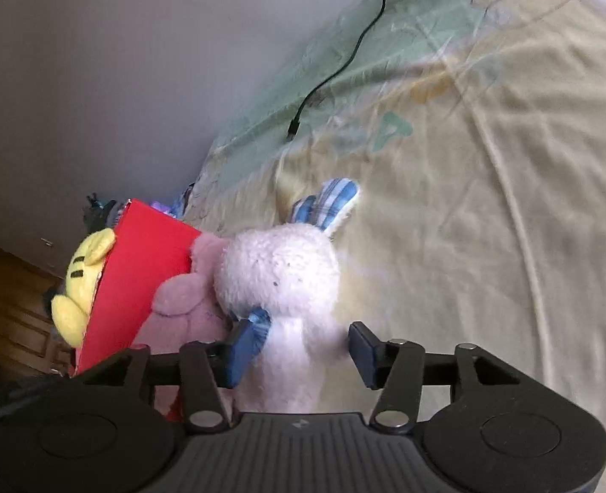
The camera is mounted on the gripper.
The spot at pixel <370, 78> sits 280 millimeters from the camera.
Taking depth into account, the spot at pixel <470, 449> and the spot at pixel <370, 78> are 314 millimeters apart.
The distance from the camera to the spot at pixel <470, 449> is 44 millimeters.
The Euclidean distance from the spot at pixel <372, 128> to the spot at pixel <281, 316> measures 181 millimeters.
The distance from the camera to the spot at pixel <479, 43> is 182 millimeters.
The depth at the spot at pixel <372, 128> is 247 millimeters.
The 3D distance between the spot at pixel <262, 388> and the spot at pixel <479, 43> comes to 275 millimeters.
